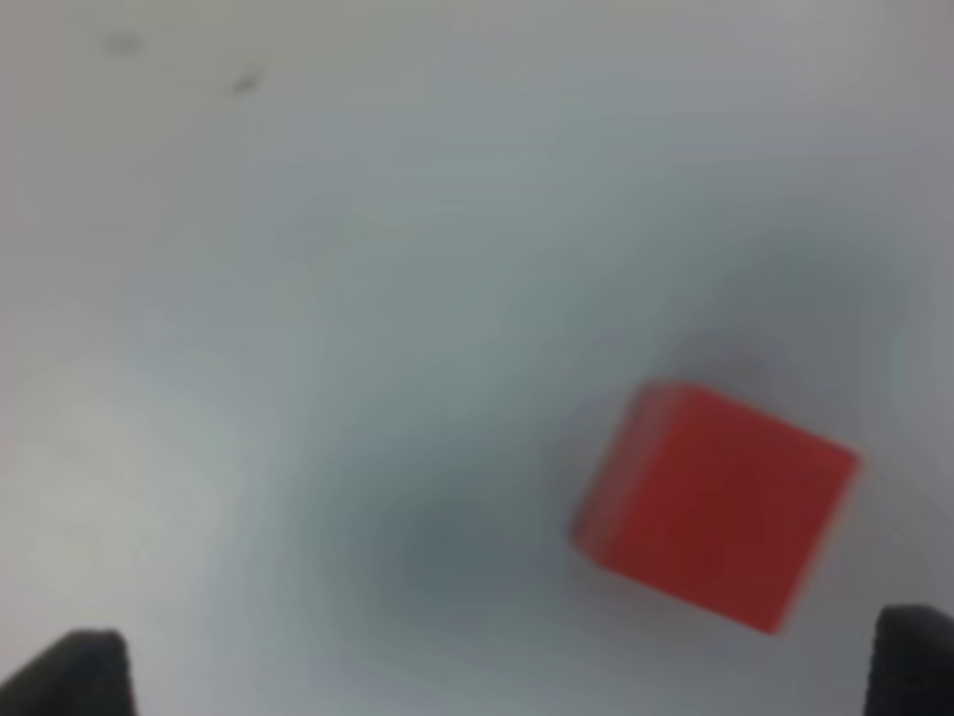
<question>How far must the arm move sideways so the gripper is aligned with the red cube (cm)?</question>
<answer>5.0 cm right</answer>
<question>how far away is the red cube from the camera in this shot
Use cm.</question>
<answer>around 21.0 cm</answer>
